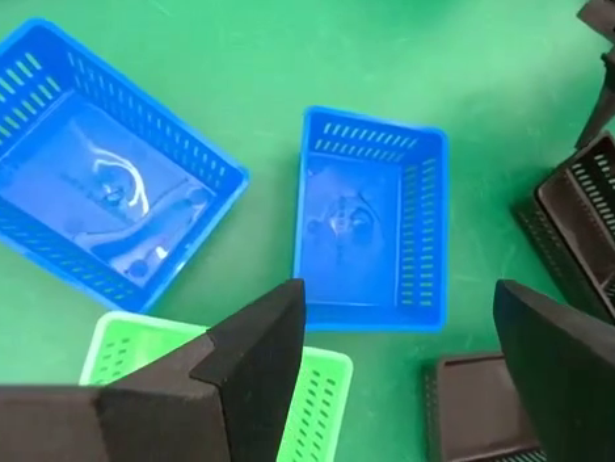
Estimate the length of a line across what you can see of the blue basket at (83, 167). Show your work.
Real span ≈ 11.2 cm
Opposite edges: (13, 247), (135, 85)
Span in the image = √((135 − 13)² + (247 − 85)²) = 203 px
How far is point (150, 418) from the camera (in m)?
0.044
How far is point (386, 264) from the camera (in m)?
0.357
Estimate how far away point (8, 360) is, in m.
0.263
